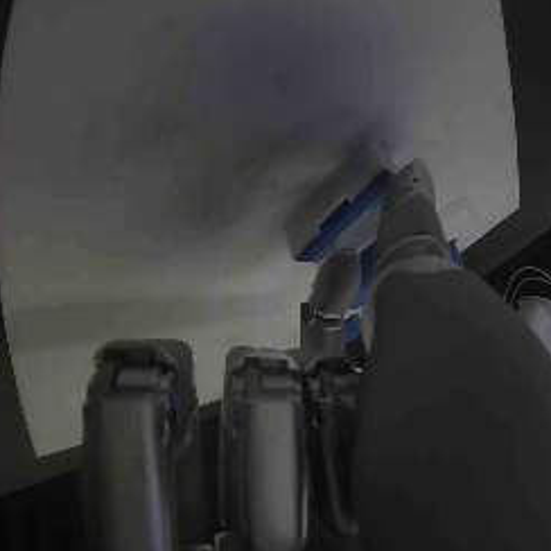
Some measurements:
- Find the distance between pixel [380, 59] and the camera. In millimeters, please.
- 87 mm.
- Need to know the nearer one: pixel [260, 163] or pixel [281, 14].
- Pixel [281, 14] sits closer.
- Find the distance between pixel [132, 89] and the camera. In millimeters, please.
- 70 mm, roughly.
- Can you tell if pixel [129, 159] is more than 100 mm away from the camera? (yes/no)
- No
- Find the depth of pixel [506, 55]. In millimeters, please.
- Roughly 94 mm from the viewpoint.
